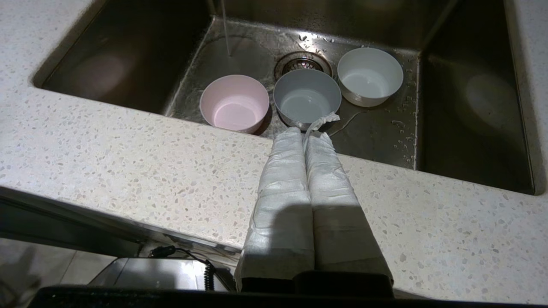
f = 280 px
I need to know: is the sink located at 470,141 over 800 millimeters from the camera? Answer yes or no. No
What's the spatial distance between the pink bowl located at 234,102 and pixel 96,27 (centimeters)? 24.1 centimeters
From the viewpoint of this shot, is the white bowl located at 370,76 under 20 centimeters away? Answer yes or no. No
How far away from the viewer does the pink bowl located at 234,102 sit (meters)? 0.530 meters
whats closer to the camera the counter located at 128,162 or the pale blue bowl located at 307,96 The counter
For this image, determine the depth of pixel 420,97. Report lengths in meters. 0.525 meters
